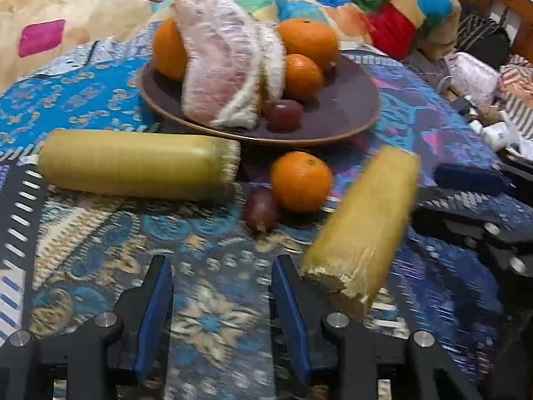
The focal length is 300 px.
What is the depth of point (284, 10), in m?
0.521
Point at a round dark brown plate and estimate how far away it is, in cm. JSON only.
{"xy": [346, 107], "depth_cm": 21.3}
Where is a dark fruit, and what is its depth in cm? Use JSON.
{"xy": [282, 113], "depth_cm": 18.4}
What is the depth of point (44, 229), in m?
0.146
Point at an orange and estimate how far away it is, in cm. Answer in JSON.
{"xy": [301, 178], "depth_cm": 14.3}
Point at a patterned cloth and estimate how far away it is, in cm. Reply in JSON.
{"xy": [41, 17], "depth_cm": 42.8}
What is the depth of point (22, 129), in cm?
20.3
